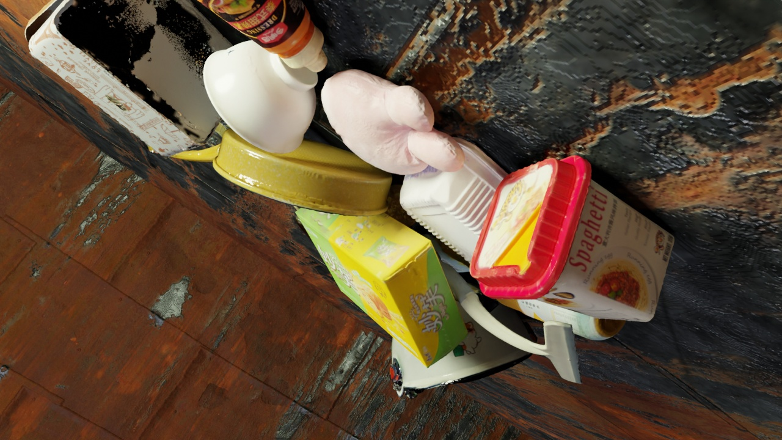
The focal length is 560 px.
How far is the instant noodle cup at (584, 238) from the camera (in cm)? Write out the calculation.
Edges: (485, 216), (668, 265)
Actual span ≈ 15.4 cm
Span in the image = √((668 - 485)² + (265 - 216)²) = 189 px
Depth = focal length × actual span / span in the image = 560 × 15.4 / 189 = 45.6 cm
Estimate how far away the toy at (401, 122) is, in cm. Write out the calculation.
Edges: (325, 81), (461, 167)
Actual span ≈ 14.4 cm
Span in the image = √((461 - 325)² + (167 - 81)²) = 161 px
Depth = focal length × actual span / span in the image = 560 × 14.4 / 161 = 50.1 cm
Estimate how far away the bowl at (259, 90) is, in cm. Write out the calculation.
Edges: (203, 68), (311, 122)
Actual span ≈ 11.5 cm
Span in the image = √((311 - 203)² + (122 - 68)²) = 121 px
Depth = focal length × actual span / span in the image = 560 × 11.5 / 121 = 53.2 cm
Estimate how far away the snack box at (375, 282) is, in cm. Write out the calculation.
Edges: (300, 208), (453, 349)
Actual span ≈ 25.4 cm
Span in the image = √((453 - 300)² + (349 - 208)²) = 208 px
Depth = focal length × actual span / span in the image = 560 × 25.4 / 208 = 68.4 cm
